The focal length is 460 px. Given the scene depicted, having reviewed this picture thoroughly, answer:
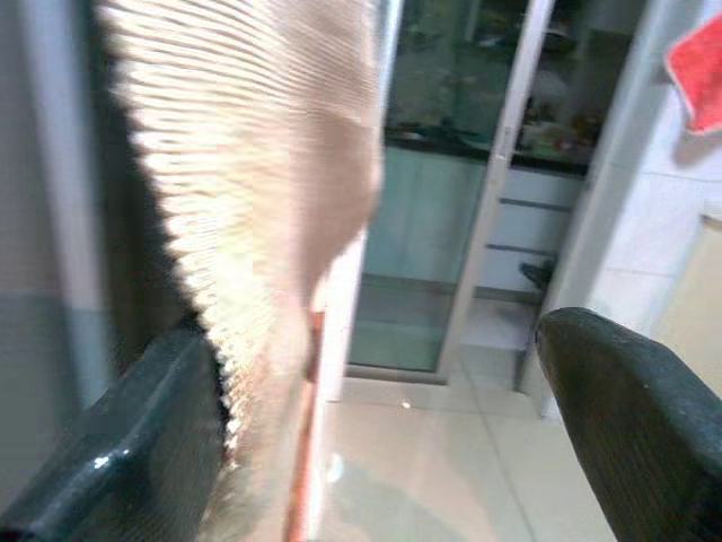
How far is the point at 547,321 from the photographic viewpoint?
9.9 cm

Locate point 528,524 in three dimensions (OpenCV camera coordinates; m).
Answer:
(0.377, 0.579, 1.042)

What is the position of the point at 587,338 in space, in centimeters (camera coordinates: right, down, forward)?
(4.1, 1.2, 8.4)

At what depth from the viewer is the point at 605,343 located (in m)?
0.079

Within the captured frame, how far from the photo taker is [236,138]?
8.1 centimetres

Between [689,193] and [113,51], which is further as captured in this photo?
[689,193]

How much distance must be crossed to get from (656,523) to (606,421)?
0.016m

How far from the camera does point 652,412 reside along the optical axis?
64mm

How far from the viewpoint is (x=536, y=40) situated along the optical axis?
3.463ft

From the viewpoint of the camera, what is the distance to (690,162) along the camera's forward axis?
108.5 cm

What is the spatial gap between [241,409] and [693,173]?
133.1 cm

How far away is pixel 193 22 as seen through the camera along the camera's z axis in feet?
0.229

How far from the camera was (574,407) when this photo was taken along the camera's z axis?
0.087m

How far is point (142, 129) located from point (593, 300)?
52.44 inches

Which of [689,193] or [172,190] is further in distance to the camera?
[689,193]

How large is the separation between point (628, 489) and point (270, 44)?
10.0 cm

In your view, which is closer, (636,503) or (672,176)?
(636,503)

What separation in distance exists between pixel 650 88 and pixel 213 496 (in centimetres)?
129.1

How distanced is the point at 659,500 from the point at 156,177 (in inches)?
3.38

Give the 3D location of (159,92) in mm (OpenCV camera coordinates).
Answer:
(-30, -27, 67)

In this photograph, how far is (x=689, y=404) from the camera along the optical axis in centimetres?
6.2
